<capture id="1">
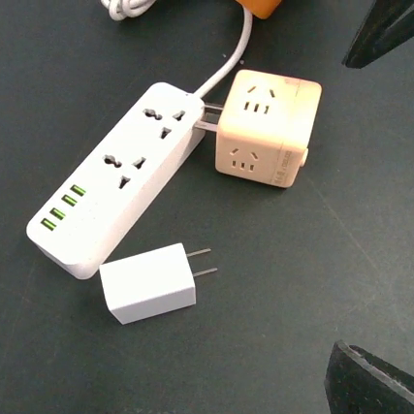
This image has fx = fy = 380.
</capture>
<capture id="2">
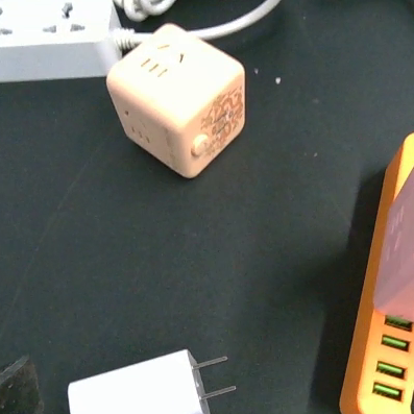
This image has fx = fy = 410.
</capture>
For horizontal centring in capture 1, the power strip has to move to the right.
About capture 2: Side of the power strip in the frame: right.
